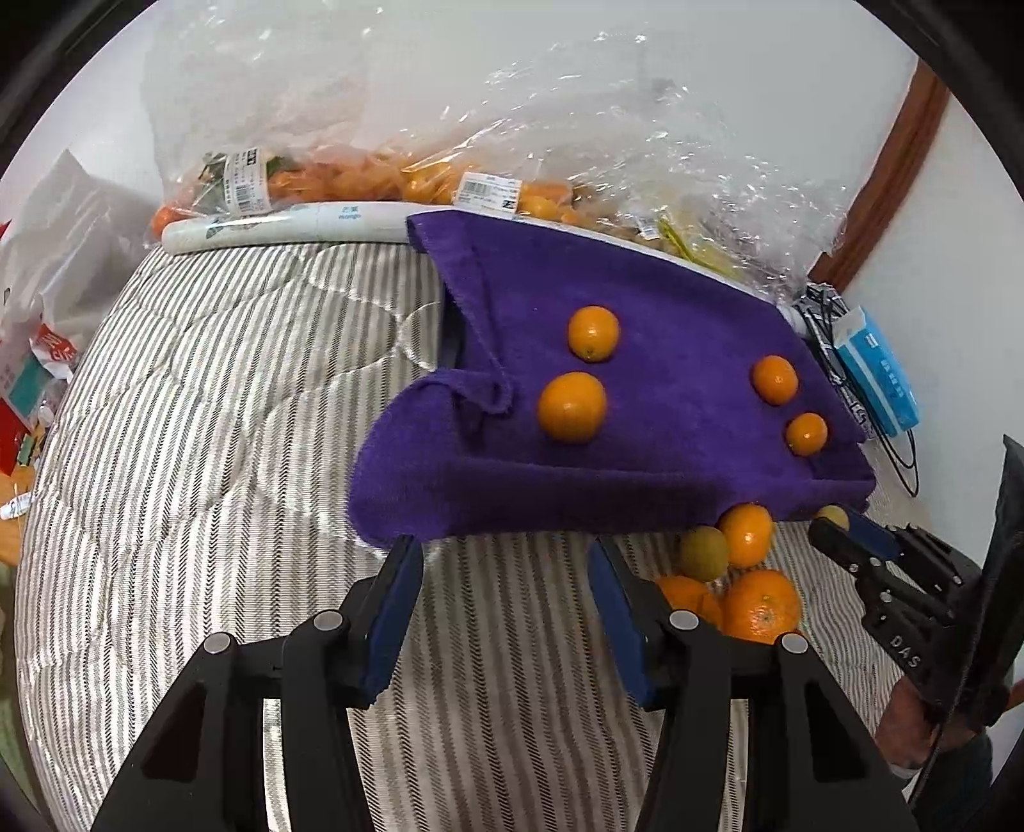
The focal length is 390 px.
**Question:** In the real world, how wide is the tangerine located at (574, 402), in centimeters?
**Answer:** 3.3

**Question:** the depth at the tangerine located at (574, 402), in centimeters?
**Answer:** 17.7

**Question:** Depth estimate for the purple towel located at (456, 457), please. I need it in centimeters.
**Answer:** 13.9

